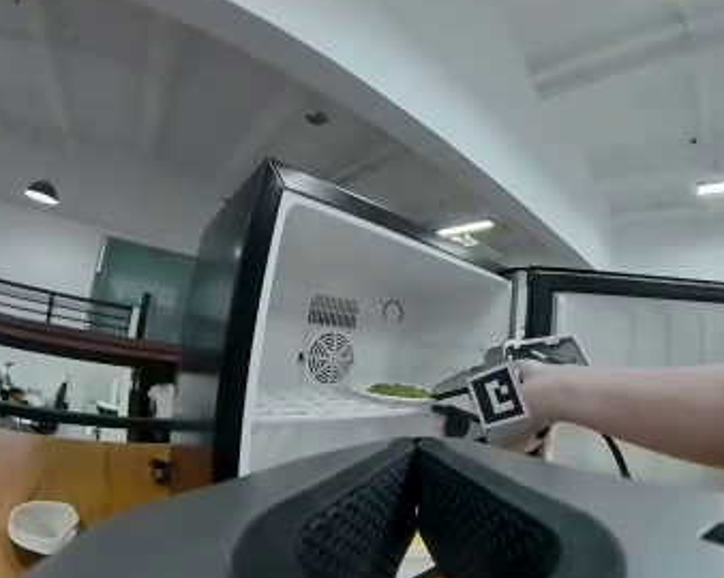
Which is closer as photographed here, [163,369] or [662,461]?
[662,461]

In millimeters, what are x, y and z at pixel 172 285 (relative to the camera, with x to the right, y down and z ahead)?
(-2609, -33, 4261)

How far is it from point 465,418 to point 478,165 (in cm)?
202.2

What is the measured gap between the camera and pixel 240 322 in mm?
242

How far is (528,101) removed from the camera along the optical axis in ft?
7.637

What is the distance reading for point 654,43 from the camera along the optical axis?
1508mm

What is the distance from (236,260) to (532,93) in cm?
318.6

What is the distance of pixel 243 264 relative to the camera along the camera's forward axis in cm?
24.5

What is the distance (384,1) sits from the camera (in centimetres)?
138.9

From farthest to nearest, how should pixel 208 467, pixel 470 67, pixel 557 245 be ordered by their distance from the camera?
1. pixel 557 245
2. pixel 470 67
3. pixel 208 467

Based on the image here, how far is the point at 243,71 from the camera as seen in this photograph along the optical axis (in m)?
2.209

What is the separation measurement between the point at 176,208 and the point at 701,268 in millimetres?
6895

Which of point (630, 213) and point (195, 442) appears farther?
point (630, 213)

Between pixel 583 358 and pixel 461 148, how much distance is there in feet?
6.019

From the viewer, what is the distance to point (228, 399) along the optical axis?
0.767ft

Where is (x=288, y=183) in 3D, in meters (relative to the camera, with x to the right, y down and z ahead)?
(-0.064, -0.089, 0.267)

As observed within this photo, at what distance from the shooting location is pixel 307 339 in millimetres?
494

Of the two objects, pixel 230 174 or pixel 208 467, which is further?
pixel 230 174

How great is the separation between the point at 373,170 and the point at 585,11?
2.551 metres

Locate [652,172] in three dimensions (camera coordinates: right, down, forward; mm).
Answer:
(3469, -1439, 2831)

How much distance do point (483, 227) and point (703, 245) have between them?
10.339 feet

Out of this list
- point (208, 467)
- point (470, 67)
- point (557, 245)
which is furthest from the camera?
point (557, 245)

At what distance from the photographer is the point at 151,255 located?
13.332ft
